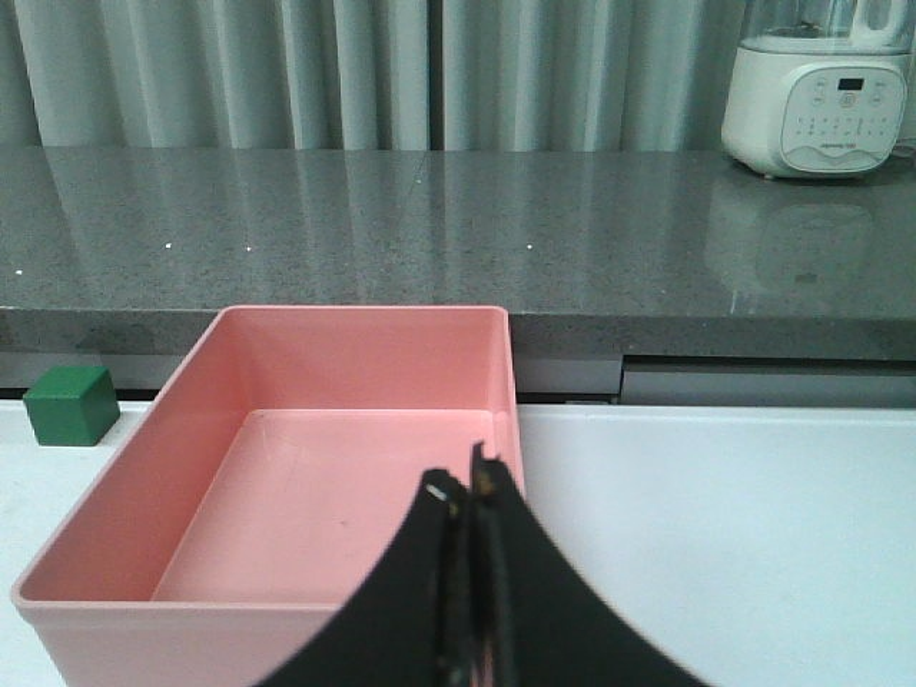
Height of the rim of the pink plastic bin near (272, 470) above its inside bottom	4 inches
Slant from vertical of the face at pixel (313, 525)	89°
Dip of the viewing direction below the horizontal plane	29°
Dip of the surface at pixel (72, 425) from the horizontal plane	88°
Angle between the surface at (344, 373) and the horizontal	90°
